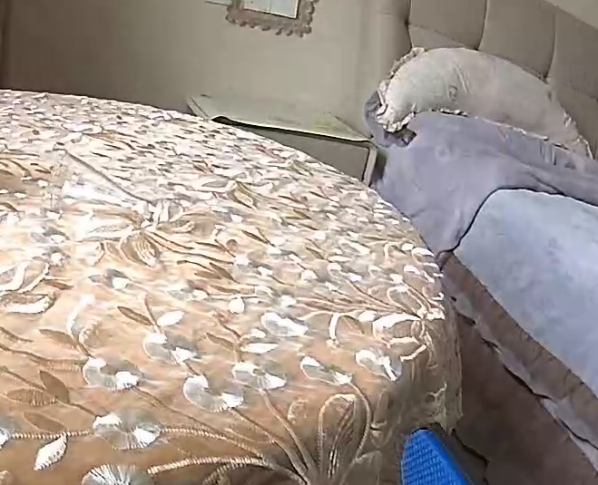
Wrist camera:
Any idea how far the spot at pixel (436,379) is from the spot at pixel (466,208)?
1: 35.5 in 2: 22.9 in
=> 1: 35.5 in
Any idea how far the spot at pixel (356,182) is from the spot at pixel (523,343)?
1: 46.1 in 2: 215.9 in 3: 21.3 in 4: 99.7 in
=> 3: 21.3 in
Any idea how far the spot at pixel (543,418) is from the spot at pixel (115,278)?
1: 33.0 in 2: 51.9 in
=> 1: 33.0 in
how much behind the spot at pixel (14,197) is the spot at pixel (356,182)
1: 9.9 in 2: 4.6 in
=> 1: 9.9 in
